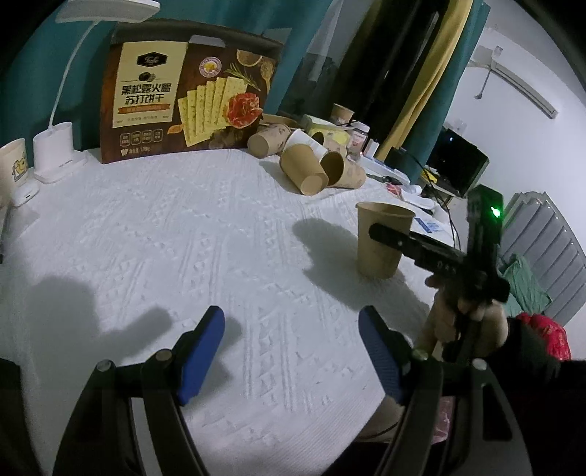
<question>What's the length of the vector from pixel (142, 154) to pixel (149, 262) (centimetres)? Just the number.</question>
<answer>25.4</answer>
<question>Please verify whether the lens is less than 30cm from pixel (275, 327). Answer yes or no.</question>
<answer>Yes.</answer>
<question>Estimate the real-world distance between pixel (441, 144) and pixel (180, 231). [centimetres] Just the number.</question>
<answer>204.6</answer>
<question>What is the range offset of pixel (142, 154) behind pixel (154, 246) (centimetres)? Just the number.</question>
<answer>10.8</answer>
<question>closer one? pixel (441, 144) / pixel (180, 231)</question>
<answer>pixel (180, 231)</answer>
